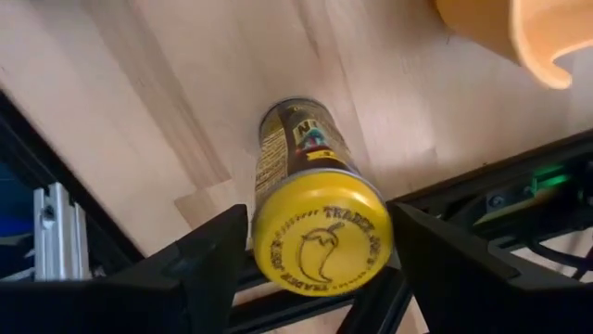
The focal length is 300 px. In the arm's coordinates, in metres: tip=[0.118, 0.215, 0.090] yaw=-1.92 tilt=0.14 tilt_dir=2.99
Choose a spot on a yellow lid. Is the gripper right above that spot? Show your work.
Yellow lid: pixel (319, 246)
Going straight down, the gripper lands at: (324, 217)
Offset right in the image ~ -0.004 m
Offset up in the image ~ 0.001 m
Image right, in the arm's axes = (cos(yaw), sin(yaw)) = (cos(-1.92), sin(-1.92)) = (-0.342, -0.940)
Image up, in the arm's axes = (-sin(yaw), cos(yaw)) = (0.940, -0.342)
Move = offset right * image right + offset up * image up = -0.004 * (-0.342, -0.940) + 0.001 * (0.940, -0.342) = (0.002, 0.003) m
New position = tip + move = (0.118, 0.215) + (0.002, 0.003) = (0.120, 0.218) m
Length of the move = sqrt(0.002**2 + 0.003**2) = 0.004 m
Lined up (within 0.02 m)? 0.004 < 0.02, so yes
